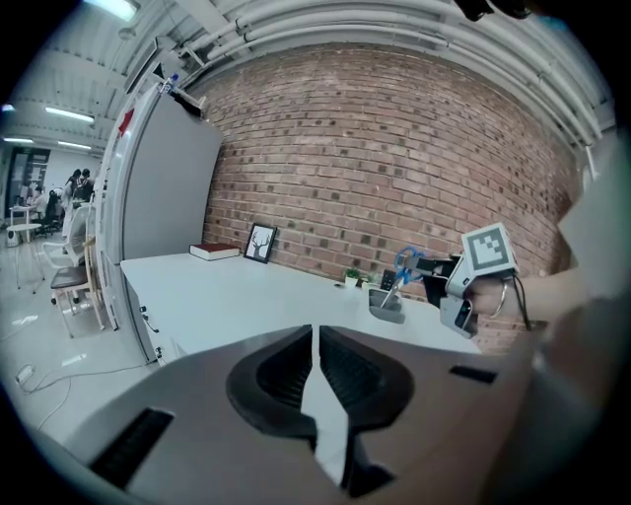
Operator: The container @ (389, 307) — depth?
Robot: About 31.9 cm.
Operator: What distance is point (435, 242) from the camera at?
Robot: About 60.6 cm.
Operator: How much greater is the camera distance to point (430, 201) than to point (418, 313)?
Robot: About 9.3 cm.
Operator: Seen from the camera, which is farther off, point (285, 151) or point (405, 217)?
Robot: Point (285, 151).
